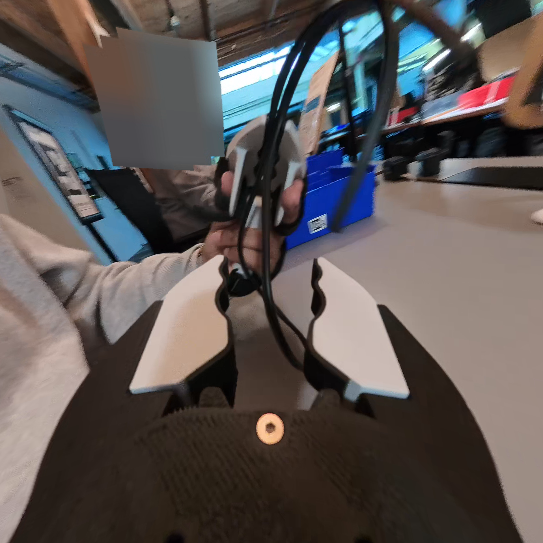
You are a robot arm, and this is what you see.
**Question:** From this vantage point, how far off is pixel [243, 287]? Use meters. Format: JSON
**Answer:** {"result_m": 0.224}

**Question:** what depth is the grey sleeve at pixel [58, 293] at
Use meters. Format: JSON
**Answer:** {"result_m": 0.282}

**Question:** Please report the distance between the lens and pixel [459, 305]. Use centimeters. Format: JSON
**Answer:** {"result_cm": 23.5}

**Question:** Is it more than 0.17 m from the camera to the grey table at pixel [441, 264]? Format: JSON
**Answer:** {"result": true}

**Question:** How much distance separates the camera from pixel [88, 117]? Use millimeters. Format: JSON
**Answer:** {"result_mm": 4752}

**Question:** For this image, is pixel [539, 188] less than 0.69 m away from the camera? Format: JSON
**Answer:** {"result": true}

